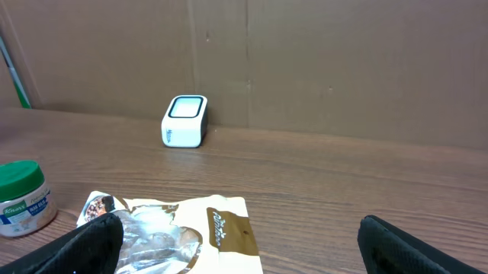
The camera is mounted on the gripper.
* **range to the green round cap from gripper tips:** 367 mm
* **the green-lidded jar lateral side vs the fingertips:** left
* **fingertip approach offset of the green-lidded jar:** 181 mm
